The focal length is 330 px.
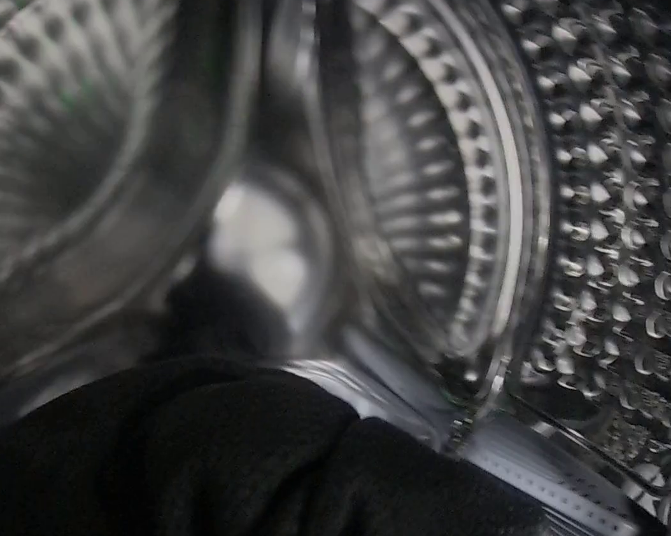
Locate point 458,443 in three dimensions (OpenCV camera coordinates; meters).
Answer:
(0.113, 0.143, 0.259)

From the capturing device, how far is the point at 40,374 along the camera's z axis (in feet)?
0.371

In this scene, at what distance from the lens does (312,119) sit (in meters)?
0.154

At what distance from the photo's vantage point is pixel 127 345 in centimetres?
13.1

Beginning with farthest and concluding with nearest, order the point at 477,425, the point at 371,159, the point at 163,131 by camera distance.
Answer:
the point at 477,425
the point at 371,159
the point at 163,131

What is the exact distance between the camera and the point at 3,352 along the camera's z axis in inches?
4.10

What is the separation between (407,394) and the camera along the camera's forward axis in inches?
9.38

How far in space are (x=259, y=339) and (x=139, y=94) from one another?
12.9 centimetres

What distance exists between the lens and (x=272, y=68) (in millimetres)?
143

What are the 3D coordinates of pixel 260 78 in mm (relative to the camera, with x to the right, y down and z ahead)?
(-29, -86, 141)

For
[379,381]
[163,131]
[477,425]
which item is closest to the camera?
[163,131]

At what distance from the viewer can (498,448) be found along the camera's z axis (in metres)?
0.231

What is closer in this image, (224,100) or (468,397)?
(224,100)

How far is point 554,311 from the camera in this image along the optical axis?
0.848 feet

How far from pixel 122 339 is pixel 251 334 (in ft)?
0.209

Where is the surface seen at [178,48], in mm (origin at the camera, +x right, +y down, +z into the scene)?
(-62, -102, 127)

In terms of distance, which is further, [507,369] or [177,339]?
[507,369]

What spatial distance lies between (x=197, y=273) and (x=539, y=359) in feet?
0.905

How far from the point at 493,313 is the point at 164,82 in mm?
280

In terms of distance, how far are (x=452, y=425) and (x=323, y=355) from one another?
168 millimetres

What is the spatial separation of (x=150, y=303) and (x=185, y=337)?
0.025 m

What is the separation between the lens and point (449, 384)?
272mm
